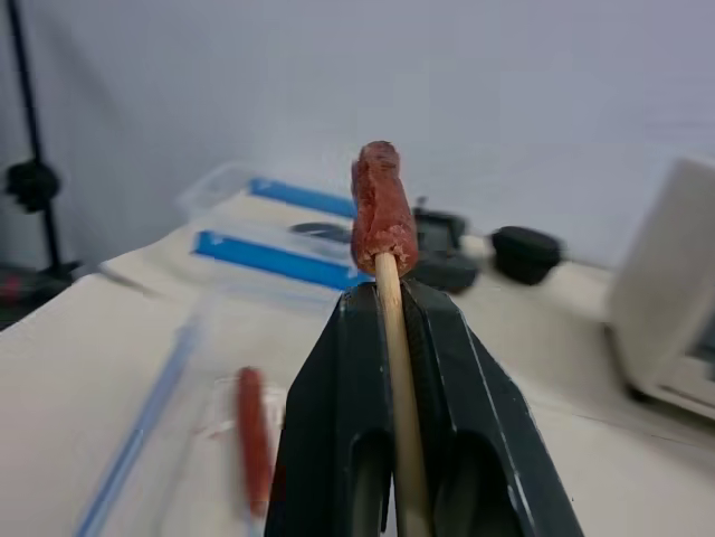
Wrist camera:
- the skewered sausage located at 382,222 camera range: 0.114m
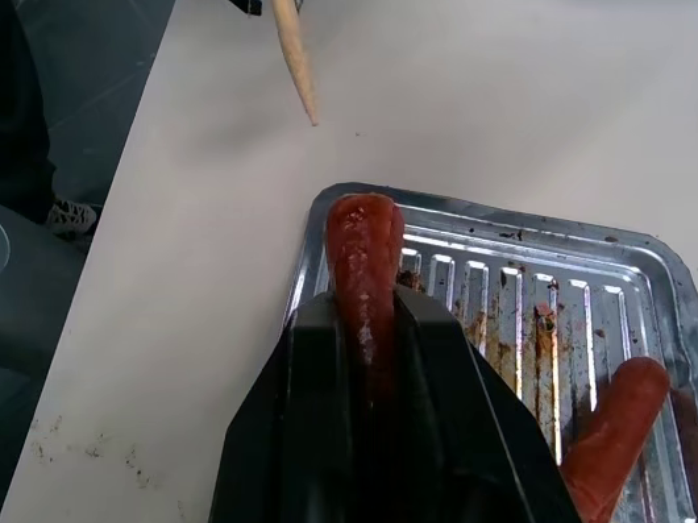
- point 537,340 camera range: 0.171m
